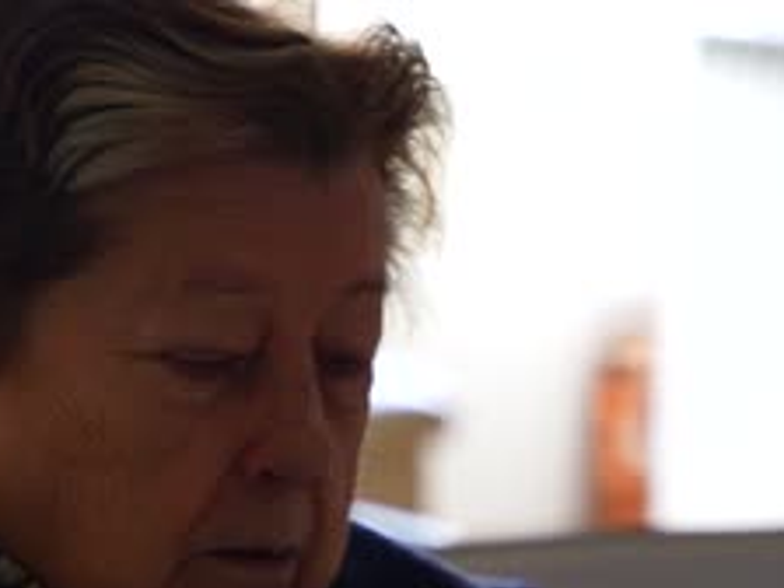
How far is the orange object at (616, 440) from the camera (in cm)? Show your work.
Opposite edges: (621, 332), (616, 530)
Real span ≈ 23.5 cm
Span in pixels = √((621 − 616)² + (530 − 332)²) = 198 px
Focal length ≈ 5520 px
Depth = focal length × real span ÷ span in pixels = 5520 × 23.5 ÷ 198 = 655.2 cm
